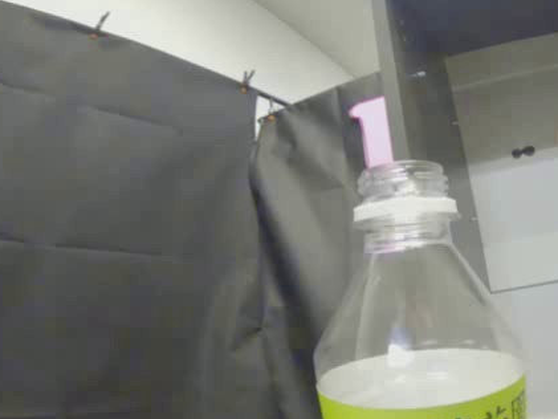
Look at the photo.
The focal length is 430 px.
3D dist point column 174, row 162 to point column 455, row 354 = 46 inches
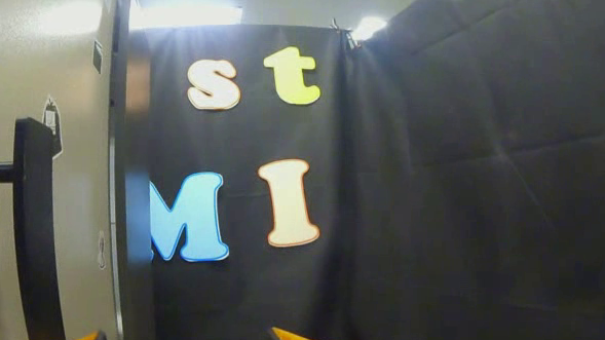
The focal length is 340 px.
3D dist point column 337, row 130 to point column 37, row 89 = 41 inches
